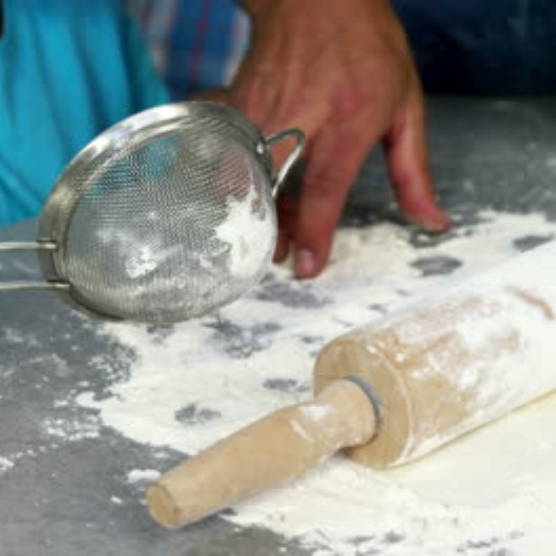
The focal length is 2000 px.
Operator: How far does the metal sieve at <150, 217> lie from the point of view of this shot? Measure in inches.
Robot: 39.8
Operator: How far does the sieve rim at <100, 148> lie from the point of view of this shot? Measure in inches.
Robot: 39.1
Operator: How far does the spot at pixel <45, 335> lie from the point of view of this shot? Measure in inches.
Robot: 41.2
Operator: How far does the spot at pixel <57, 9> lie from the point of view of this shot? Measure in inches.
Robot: 54.1
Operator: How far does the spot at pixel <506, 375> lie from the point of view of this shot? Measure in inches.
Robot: 36.3
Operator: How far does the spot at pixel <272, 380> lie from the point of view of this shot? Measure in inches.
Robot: 39.1
